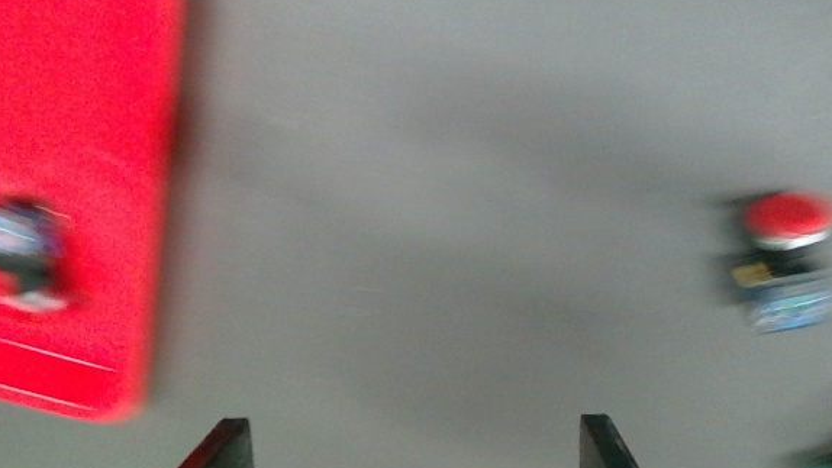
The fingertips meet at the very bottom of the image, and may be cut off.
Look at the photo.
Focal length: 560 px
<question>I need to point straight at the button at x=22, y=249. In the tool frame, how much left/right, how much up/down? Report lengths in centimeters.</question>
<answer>The in-plane displacement from the gripper axis to the button at x=22, y=249 amounts to 24.9 centimeters left and 4.2 centimeters up.</answer>
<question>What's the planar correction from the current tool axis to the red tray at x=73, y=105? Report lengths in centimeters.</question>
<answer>To line the gripper up with the red tray at x=73, y=105 in its own frame, it should move 20.7 centimeters left and 12.6 centimeters up.</answer>
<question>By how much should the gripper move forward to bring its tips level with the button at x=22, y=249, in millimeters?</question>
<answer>The fingertips would come level with the button at x=22, y=249 after a forward move of 173 millimeters.</answer>
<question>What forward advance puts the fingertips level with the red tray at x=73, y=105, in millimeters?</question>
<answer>The forward distance from the fingertips along the approach axis to the red tray at x=73, y=105 is 164 millimeters.</answer>
